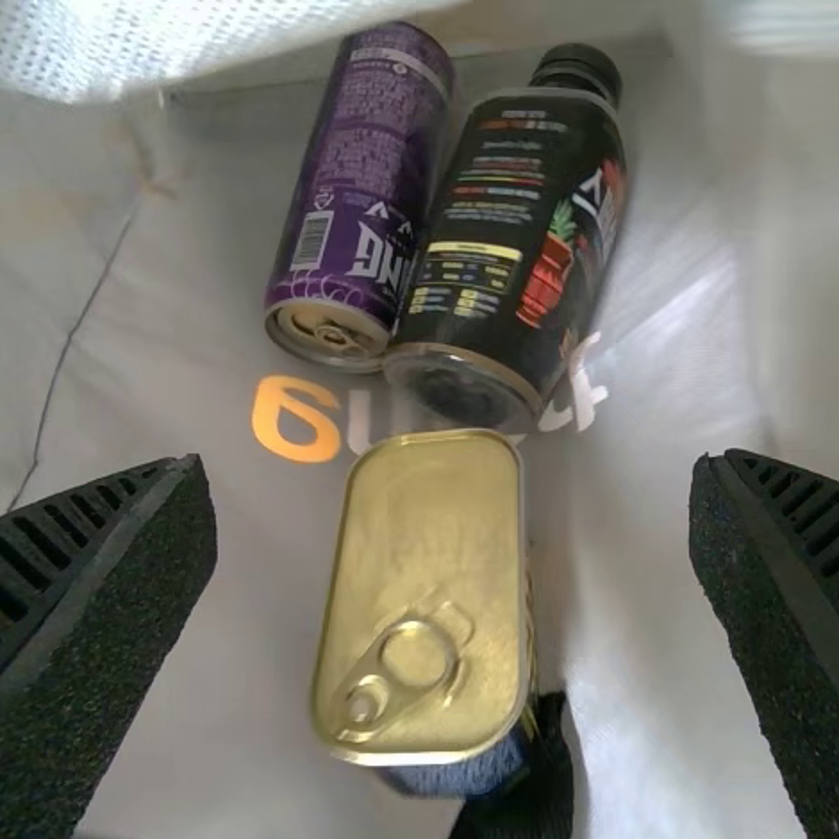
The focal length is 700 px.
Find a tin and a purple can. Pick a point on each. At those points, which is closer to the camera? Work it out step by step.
Tin: at (423, 682), depth ≈ 18.7 cm
Purple can: at (345, 257), depth ≈ 25.1 cm
Depths: 18.7 < 25.1
Closer: tin
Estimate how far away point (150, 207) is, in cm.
34.0
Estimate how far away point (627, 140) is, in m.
0.34
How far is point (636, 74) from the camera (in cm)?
35.0
